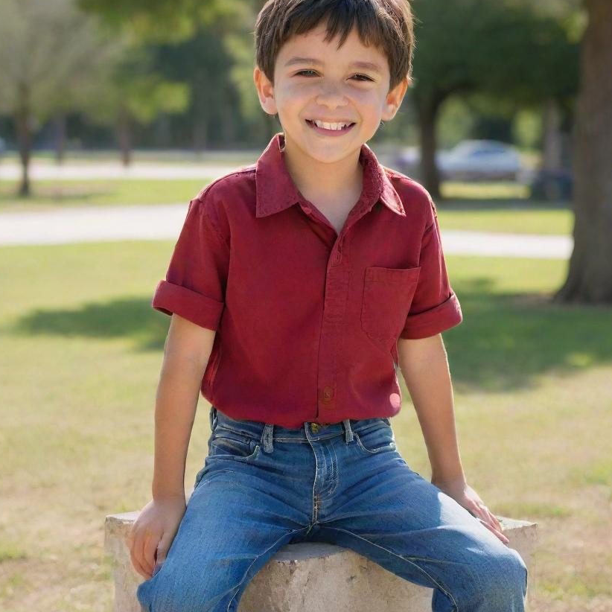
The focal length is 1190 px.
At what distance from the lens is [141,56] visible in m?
37.3

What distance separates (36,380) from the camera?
7178 millimetres

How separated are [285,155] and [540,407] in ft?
13.2

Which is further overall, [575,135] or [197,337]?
[575,135]

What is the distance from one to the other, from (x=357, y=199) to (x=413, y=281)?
0.72ft

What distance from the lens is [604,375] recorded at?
7.23 metres

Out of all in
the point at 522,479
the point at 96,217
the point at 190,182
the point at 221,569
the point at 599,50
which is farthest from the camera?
the point at 190,182

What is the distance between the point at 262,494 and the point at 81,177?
3455 centimetres

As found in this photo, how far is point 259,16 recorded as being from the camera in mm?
2573

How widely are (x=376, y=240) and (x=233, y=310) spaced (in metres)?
0.33

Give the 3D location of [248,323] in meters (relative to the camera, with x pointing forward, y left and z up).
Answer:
(2.45, 0.12, -0.04)

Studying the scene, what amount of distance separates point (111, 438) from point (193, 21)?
25.3ft

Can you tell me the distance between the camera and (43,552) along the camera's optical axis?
13.3ft

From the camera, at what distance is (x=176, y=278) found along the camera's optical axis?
2.45 meters

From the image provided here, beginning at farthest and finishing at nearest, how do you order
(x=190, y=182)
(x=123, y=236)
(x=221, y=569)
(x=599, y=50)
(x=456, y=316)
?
1. (x=190, y=182)
2. (x=123, y=236)
3. (x=599, y=50)
4. (x=456, y=316)
5. (x=221, y=569)

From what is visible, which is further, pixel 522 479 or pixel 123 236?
pixel 123 236

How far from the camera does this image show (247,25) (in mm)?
23181

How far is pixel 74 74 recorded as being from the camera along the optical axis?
29112mm

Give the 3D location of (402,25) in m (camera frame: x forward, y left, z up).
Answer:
(2.52, -0.20, 0.59)

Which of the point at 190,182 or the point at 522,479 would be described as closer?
the point at 522,479

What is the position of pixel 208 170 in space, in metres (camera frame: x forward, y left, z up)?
(40.48, 3.30, 4.61)

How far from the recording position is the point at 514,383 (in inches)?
275

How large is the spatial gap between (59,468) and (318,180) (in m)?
2.93
